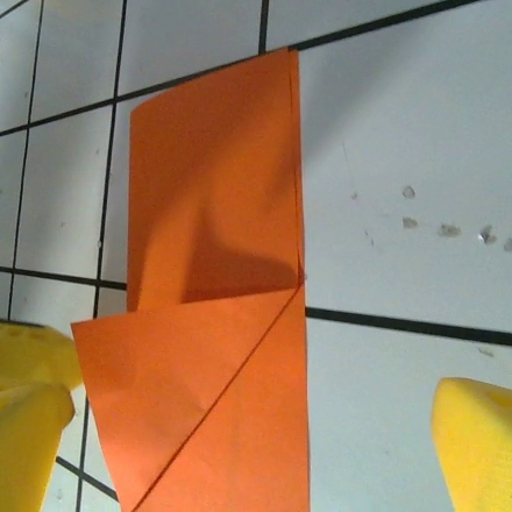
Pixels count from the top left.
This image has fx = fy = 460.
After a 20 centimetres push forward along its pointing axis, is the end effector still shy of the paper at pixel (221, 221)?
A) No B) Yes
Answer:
A
